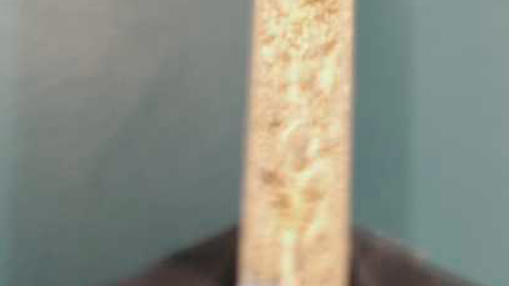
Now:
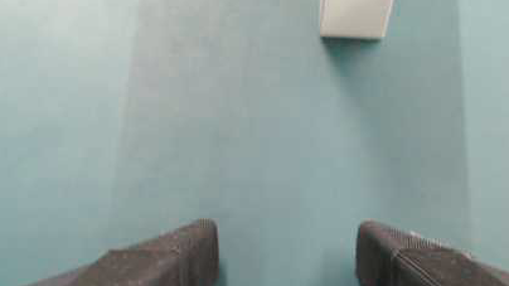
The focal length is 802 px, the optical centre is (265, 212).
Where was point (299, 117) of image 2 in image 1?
out of view
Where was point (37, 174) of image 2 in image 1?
out of view
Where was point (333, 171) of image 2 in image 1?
out of view
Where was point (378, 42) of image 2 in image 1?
out of view
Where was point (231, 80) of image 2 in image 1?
out of view
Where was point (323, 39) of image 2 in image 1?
out of view
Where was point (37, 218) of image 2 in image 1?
out of view
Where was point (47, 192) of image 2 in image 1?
out of view
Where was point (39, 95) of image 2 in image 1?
out of view
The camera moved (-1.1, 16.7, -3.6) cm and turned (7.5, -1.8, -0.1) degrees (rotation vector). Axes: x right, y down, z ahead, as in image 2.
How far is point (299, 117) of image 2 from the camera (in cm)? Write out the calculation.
Match in image 1: out of view, so can't triangulate
Depth ~ 16.9 cm
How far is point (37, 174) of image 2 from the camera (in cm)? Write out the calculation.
Match in image 1: out of view, so can't triangulate
Depth ~ 16.3 cm
